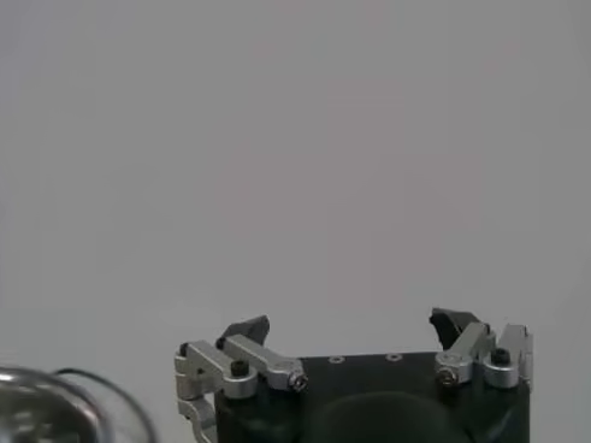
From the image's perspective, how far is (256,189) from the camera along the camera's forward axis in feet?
1.631

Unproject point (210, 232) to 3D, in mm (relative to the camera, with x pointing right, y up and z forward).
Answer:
(-110, -15, 528)

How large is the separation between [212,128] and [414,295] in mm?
326

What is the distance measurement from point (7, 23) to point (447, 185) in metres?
0.739

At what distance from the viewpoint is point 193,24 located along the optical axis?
1.761ft

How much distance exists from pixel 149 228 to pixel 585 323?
20.86 inches

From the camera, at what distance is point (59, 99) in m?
0.648

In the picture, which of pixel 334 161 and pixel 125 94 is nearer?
pixel 334 161

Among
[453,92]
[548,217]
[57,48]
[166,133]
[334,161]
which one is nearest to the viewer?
[548,217]

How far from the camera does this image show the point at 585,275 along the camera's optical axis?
1.138ft

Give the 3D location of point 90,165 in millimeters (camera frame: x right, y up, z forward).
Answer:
(-302, 83, 617)

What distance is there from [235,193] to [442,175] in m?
0.253

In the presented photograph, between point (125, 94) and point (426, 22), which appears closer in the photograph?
point (426, 22)

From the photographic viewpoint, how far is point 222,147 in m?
0.518

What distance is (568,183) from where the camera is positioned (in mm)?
355

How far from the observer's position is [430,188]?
0.406 m

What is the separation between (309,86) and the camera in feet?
1.526

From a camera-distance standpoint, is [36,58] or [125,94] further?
[36,58]

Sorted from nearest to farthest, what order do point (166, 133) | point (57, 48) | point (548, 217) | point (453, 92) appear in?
point (548, 217), point (453, 92), point (166, 133), point (57, 48)

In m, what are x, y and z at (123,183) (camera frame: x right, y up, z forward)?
(-0.244, 0.054, 0.588)

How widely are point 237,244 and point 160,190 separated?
14.2 cm

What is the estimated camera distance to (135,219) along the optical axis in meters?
0.578

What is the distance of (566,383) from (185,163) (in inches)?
19.80
